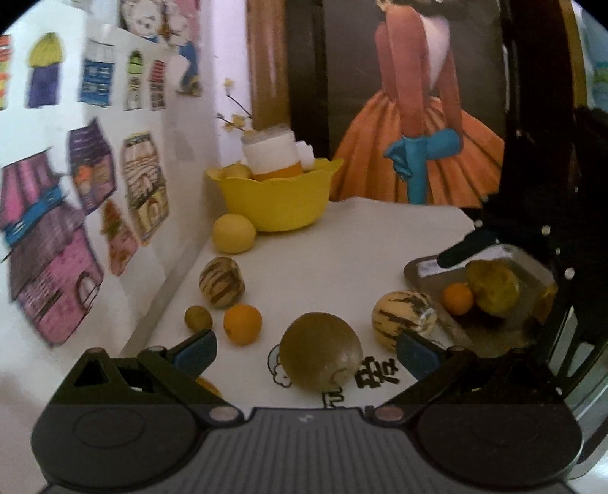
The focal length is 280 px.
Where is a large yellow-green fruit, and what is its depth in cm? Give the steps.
Pixel: (233, 235)
Endpoints: (212, 231), (255, 237)
Apparent size = sqrt((255 - 212)^2 + (237 - 231)^2) = 43 px
Actual size: about 5.9 cm
Distance from the camera = focal length * actual size / apparent size = 280 * 5.9 / 43 = 38.4 cm
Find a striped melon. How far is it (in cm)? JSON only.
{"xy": [399, 311], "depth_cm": 20.1}
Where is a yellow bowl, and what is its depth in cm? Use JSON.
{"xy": [277, 205], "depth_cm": 39.0}
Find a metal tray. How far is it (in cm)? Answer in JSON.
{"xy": [490, 336], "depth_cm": 22.0}
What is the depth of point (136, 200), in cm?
22.1
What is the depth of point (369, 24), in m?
0.549
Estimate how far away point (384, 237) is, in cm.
41.9
